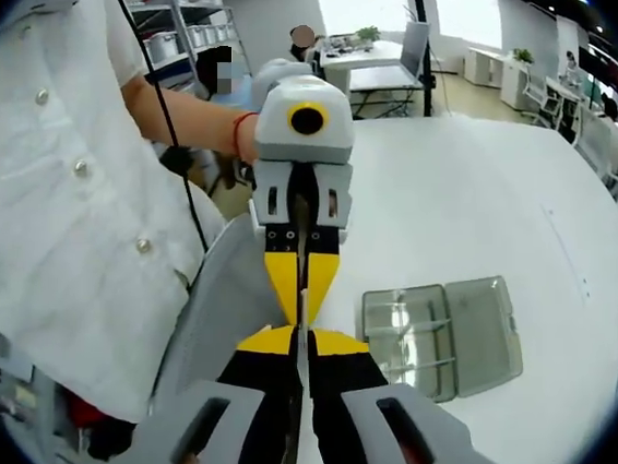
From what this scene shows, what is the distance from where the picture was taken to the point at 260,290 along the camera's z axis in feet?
1.002

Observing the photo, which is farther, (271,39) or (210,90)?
(271,39)

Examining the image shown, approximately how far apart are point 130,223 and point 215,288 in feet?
0.433

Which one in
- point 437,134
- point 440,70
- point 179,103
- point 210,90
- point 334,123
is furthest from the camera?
point 440,70

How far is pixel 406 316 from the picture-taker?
0.300m

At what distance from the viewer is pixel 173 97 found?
0.240m

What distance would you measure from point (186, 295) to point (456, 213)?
47.2 cm

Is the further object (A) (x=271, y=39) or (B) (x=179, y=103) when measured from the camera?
(A) (x=271, y=39)

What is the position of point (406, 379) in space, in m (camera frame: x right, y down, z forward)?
(0.130, 0.196, 0.242)

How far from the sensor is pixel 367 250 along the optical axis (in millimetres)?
389

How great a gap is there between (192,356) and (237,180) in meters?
1.280

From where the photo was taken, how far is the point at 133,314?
0.470 ft

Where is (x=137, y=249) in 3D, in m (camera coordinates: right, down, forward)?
(-0.145, 0.016, 0.156)

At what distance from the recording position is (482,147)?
508 millimetres

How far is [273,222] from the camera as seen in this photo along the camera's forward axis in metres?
0.160

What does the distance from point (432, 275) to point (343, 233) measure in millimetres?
246

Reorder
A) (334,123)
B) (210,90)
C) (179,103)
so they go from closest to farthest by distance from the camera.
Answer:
1. (334,123)
2. (179,103)
3. (210,90)

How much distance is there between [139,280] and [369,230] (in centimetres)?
36.5

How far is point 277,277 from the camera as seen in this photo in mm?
146

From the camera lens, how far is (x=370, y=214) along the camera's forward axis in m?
0.438

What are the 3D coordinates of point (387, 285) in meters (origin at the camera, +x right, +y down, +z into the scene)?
(0.122, 0.084, 0.340)

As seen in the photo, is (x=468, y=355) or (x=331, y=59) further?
(x=331, y=59)

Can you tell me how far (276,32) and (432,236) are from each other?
3.793m
